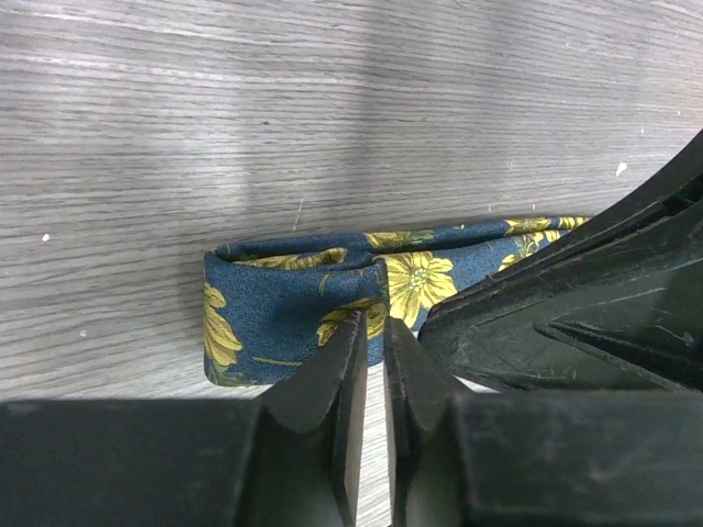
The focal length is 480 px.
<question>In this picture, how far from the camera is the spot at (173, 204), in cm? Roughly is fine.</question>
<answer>The camera is separated from the spot at (173, 204) by 14 cm.</answer>
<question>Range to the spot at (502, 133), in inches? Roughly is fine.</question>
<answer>The range from the camera to the spot at (502, 133) is 8 in.</answer>
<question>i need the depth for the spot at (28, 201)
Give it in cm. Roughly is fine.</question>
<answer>The estimated depth of the spot at (28, 201) from the camera is 13 cm.</answer>
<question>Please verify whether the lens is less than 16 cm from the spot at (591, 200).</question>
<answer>nope</answer>
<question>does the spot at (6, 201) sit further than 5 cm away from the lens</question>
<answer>yep</answer>
